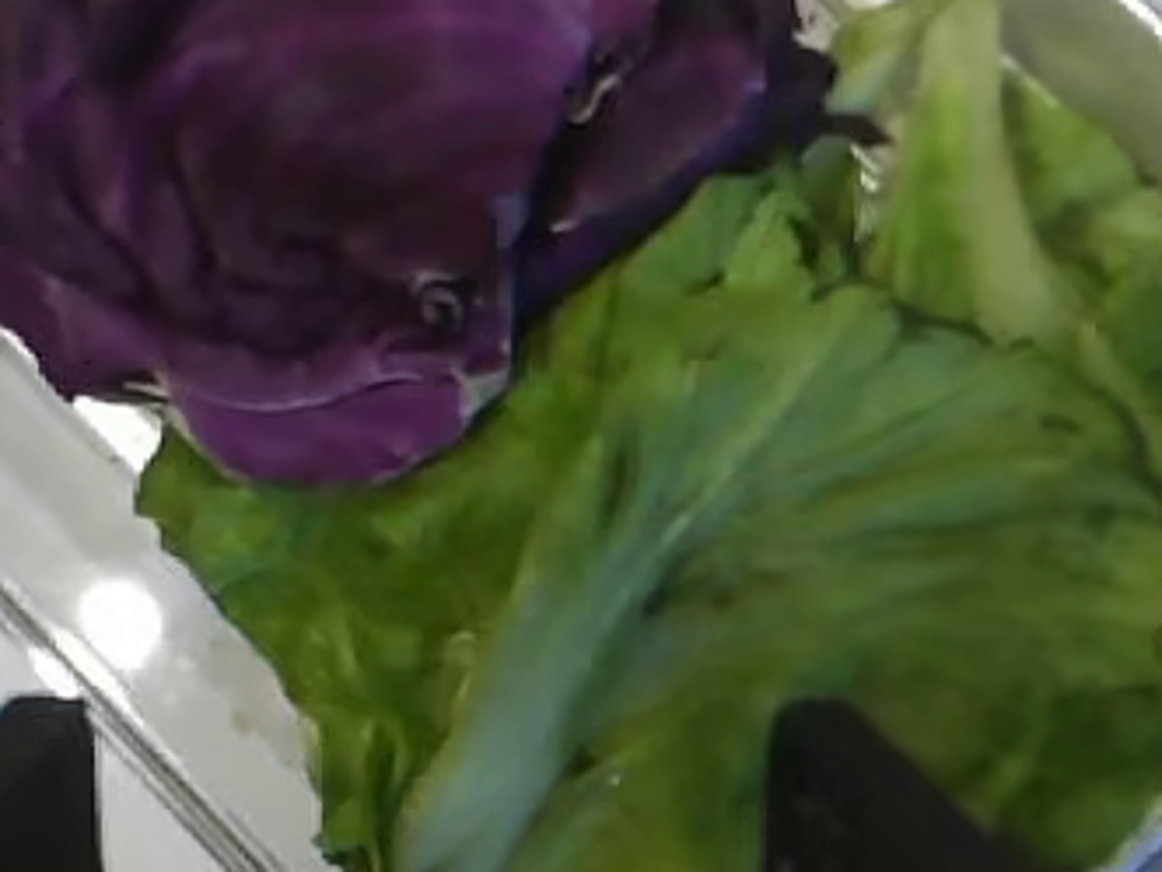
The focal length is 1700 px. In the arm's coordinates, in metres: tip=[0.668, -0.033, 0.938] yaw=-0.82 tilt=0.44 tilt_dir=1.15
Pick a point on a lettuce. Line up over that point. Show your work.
Lettuce: pixel (778, 555)
Spot straight below the gripper: (546, 669)
Offset right in the picture ≈ 0.025 m
Offset up in the picture ≈ 0.012 m
Picture right, in the arm's axes = (cos(yaw), sin(yaw)) = (cos(-0.82), sin(-0.82)) = (0.682, -0.731)
Picture up, in the arm's axes = (-sin(yaw), cos(yaw)) = (0.731, 0.682)
Move = offset right × picture right + offset up × picture up = 0.025 × (0.682, -0.731) + 0.012 × (0.731, 0.682) = (0.026, -0.010) m
New position = tip + move = (0.668, -0.033) + (0.026, -0.010) = (0.694, -0.043) m
Length of the move = √(0.026² + (-0.010)²) = 0.028 m
Lined up already (within 0.02 m)? 0.028 ≥ 0.02, so no
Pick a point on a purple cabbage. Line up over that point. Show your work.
Purple cabbage: pixel (292, 29)
Spot straight below the gripper: (546, 669)
Offset right in the picture ≈ -0.029 m
Offset up in the picture ≈ 0.072 m
Picture right, in the arm's axes = (cos(yaw), sin(yaw)) = (cos(-0.82), sin(-0.82)) = (0.682, -0.731)
Picture up, in the arm's axes = (-sin(yaw), cos(yaw)) = (0.731, 0.682)
Move = offset right × picture right + offset up × picture up = -0.029 × (0.682, -0.731) + 0.072 × (0.731, 0.682) = (0.033, 0.070) m
New position = tip + move = (0.668, -0.033) + (0.033, 0.070) = (0.701, 0.037) m
Length of the move = √(0.033² + 0.070²) = 0.077 m
Lined up already (within 0.02 m)? 0.077 ≥ 0.02, so no
